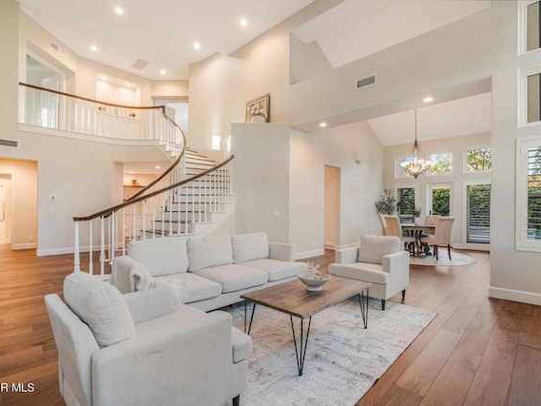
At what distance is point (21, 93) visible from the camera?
6448 millimetres

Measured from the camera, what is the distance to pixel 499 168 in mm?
3822

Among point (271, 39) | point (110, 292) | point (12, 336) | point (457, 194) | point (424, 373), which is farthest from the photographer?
point (457, 194)

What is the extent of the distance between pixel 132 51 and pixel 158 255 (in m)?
7.81

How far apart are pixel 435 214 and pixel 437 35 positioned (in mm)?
6055

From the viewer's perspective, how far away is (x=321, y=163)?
706 cm

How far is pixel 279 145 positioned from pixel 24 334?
197 inches

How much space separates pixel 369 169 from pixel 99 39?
866 centimetres

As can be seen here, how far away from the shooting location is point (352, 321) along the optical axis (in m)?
3.07

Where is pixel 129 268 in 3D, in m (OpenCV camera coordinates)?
(-1.18, 0.55, 2.36)

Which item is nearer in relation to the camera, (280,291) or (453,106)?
(280,291)

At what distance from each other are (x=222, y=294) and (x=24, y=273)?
166 inches

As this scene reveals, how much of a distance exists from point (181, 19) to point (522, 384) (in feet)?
27.1

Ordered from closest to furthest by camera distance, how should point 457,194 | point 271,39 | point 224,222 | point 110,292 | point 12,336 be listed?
point 110,292 < point 12,336 < point 224,222 < point 271,39 < point 457,194

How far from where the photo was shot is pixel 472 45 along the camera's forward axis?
392 cm

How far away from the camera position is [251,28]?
22.4ft

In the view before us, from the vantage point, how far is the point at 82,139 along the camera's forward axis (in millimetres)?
7231

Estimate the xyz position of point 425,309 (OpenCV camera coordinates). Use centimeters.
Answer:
(188, 129, 344)

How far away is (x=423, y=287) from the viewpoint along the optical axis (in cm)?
435

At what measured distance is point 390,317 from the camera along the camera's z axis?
3199 mm

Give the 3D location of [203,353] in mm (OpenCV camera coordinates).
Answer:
(-373, 841, 1580)

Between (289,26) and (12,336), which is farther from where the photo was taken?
(289,26)

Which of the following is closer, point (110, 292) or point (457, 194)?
point (110, 292)
